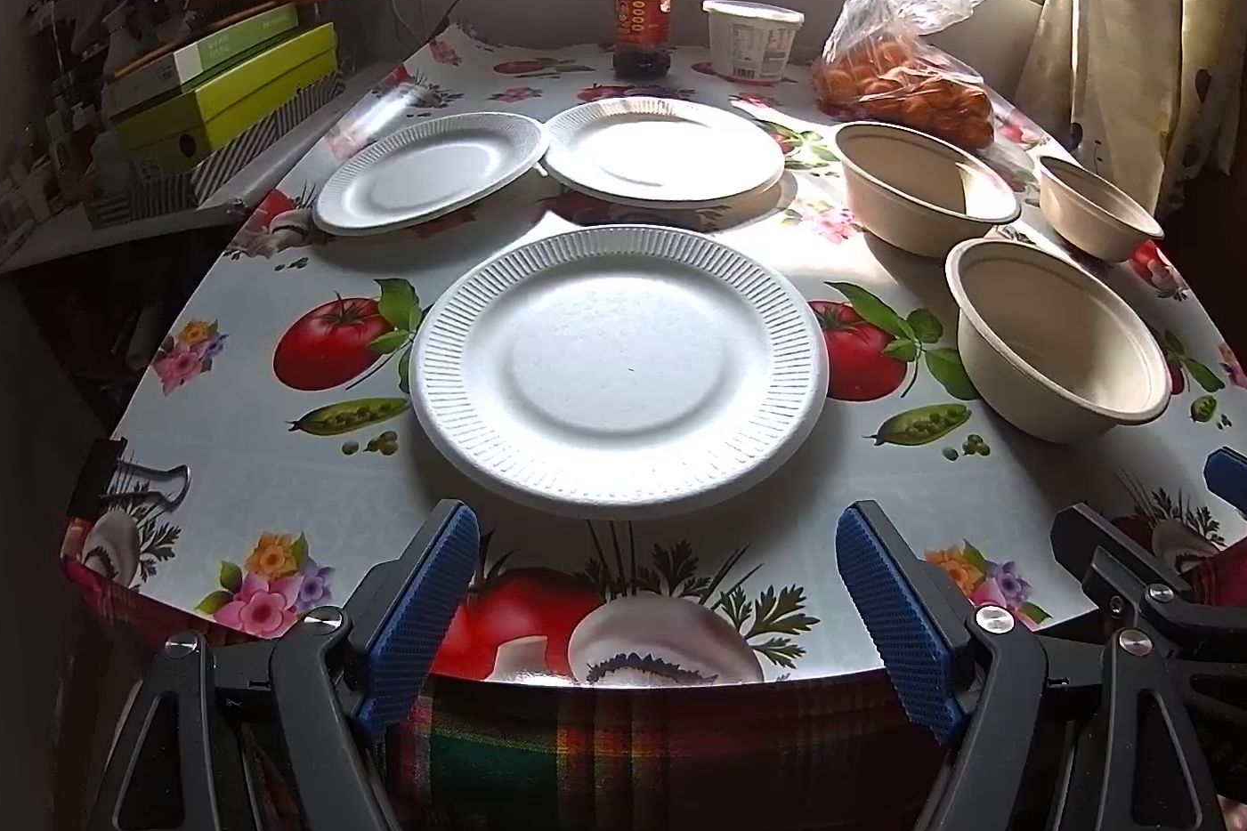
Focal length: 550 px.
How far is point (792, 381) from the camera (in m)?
0.216
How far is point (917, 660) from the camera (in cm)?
7.0
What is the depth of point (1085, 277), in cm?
23.1
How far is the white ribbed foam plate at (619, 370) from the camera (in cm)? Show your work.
True size ~ 17.0 cm
Edge pixels: (411, 371), (826, 371)
Size in pixels = 826 - 411 = 415 px
Distance from the camera = focal length * true size / size in pixels = 550 * 17.0 / 415 = 22.5 cm
